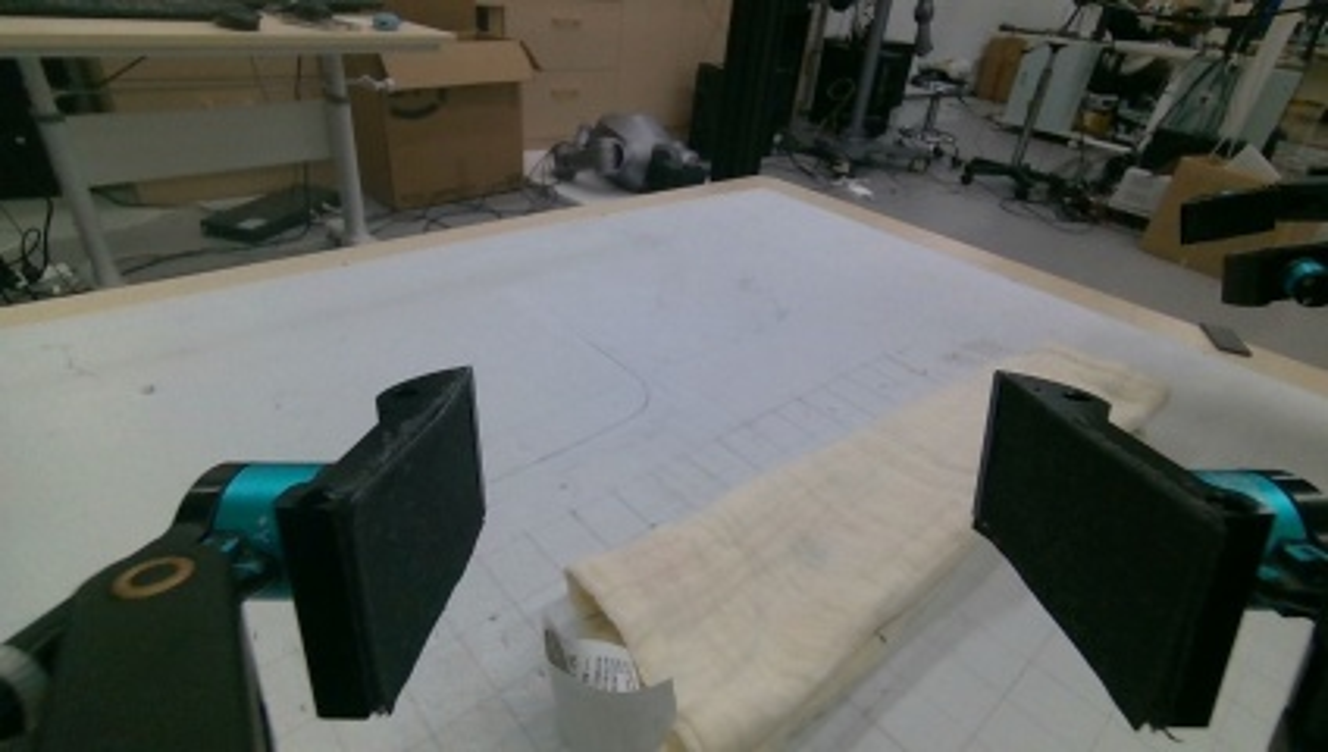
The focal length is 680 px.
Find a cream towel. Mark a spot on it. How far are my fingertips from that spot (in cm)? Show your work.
Where the fingertips would meet: at (726, 413), depth ~ 11.2 cm
Cream towel: at (759, 600), depth ~ 21.2 cm
Ahead = object depth - fingertip depth = 21.2 - 11.2 = 10.0 cm
Right of the fingertips ~ 2.0 cm
Down from the fingertips ~ 6.4 cm
Distance = sqrt(ahead**2 + right**2 + down**2) = sqrt(10.0**2 + 2.0**2 + 6.4**2) = 12.0 cm
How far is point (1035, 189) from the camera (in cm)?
326.3
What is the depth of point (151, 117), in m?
1.486
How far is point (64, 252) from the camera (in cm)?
182.0
